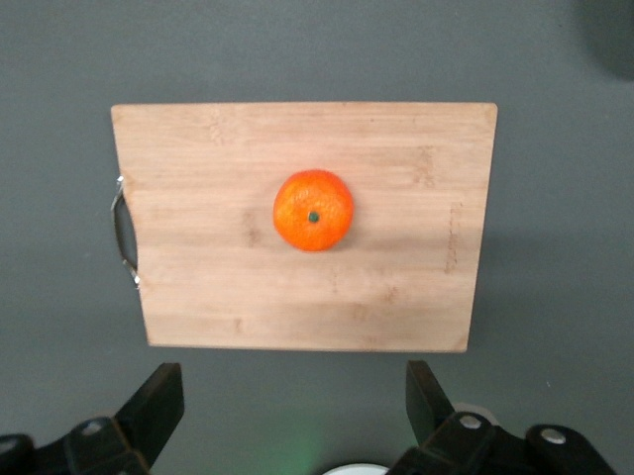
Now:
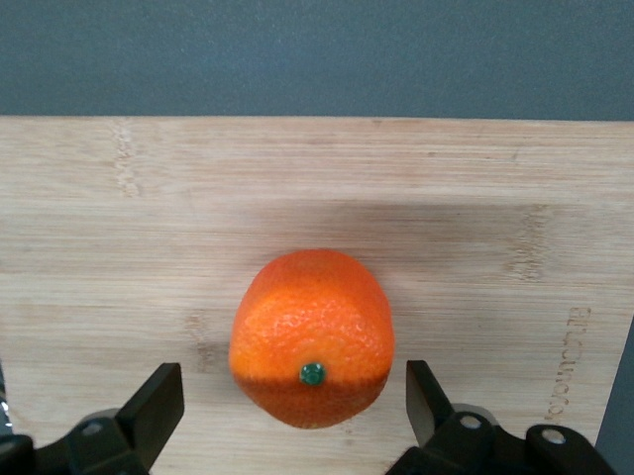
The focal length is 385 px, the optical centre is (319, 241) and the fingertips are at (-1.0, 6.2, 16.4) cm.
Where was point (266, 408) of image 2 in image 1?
[291, 239]
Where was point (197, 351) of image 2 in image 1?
[249, 234]
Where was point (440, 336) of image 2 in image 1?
[382, 222]
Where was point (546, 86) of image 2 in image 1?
[431, 85]
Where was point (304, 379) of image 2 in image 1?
[309, 219]
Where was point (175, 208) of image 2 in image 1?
[240, 151]
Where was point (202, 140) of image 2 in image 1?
[256, 114]
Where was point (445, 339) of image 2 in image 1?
[385, 224]
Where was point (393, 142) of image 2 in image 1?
[352, 114]
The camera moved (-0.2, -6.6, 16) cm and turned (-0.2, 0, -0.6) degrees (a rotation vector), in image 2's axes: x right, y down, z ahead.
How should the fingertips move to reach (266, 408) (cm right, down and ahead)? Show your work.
Same point in image 1: (291, 239)
Lens distortion: small
Without the rotation = (291, 239) rotated by (0.2, 0, 0.6) degrees = (291, 237)
Disparity in y = 237 − 408 = -171 px
Pixels from centre = 237 − 241 = -4 px
Depth = (focal length × move down − pixels from centre × move ahead) / disparity = (385 × (-6.6) − (-4) × 16) / (-171) = (-2541 − (-64)) / (-171) = -2477 / (-171) = 14.5 cm
Right of the camera = (x − centre x) × depth / focal length = (266 − 319) × 14.5 / 385 = -2.0 cm
Down from the camera = (y − centre y) × depth / focal length = (408 − 241) × 14.5 / 385 = 6.3 cm
From the fingertips = (right, down, depth) − fingertips = (-2.0, 6.3, 14.5) − (-1.0, 6.2, 16.4) = (-1.0, 0.1, -1.9) cm
Between the fingers? yes
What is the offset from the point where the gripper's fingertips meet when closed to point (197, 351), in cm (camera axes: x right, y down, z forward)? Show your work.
Same point in image 1: (249, 234)
Lens distortion: small
Without the rotation = (249, 234) rotated by (0.2, 0, 0.6) degrees = (249, 232)
Disparity in y = 232 − 351 = -119 px
Pixels from centre = 232 − 241 = -9 px
Depth = (focal length × move down − pixels from centre × move ahead) / disparity = (385 × (-6.6) − (-9) × 16) / (-119) = (-2541 − (-144)) / (-119) = -2397 / (-119) = 20.1 cm
Right of the camera = (x − centre x) × depth / focal length = (197 − 319) × 20.1 / 385 = -6.4 cm
Down from the camera = (y − centre y) × depth / focal length = (351 − 241) × 20.1 / 385 = 5.7 cm
From the fingertips = (right, down, depth) − fingertips = (-6.4, 5.7, 20.1) − (-1.0, 6.2, 16.4) = (-5.4, -0.5, 3.7) cm
Between the fingers? no
